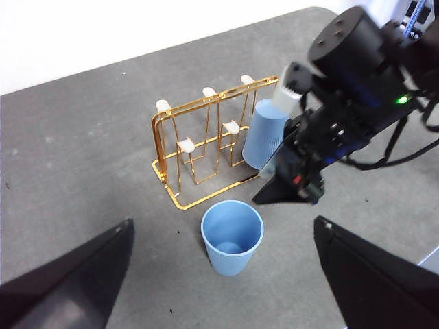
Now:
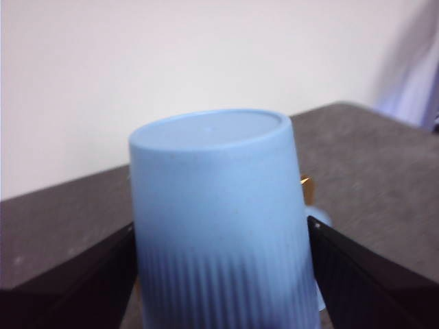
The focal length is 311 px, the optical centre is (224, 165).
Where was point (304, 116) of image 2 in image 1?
[281, 20]
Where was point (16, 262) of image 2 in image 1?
[43, 143]
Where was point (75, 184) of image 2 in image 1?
[73, 79]
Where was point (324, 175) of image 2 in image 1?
hidden
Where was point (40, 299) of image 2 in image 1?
on the gripper
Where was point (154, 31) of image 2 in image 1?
out of view
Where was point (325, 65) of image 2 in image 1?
out of view
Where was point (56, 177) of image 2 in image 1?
[56, 72]
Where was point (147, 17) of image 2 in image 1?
out of view
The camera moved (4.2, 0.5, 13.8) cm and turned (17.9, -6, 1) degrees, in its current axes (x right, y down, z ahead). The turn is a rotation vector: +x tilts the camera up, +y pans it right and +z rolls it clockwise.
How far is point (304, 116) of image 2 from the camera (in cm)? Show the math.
Match in image 1: (281, 20)
Lens distortion: small
Without the rotation = (281, 20) rotated by (-17.9, 6, -1) degrees = (307, 123)
Parallax in y = 123 - 116 = 7 px, too small to triangulate
Depth by eye ≈ 96.8 cm
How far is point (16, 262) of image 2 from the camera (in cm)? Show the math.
Match in image 1: (43, 143)
Lens distortion: small
Without the rotation = (43, 143) rotated by (-17.9, 6, -1) degrees = (81, 243)
Parallax in x = 81 - 16 = 65 px
Pixels from centre = 81 - 224 = -143 px
Depth = (focal length * move right - pixels from centre * move ahead) / parallax = (311 * 4.2 - (-143) * 13.8) / 65 = (1306.2 - (-1973.4)) / 65 = 3279.6 / 65 = 50.5 cm
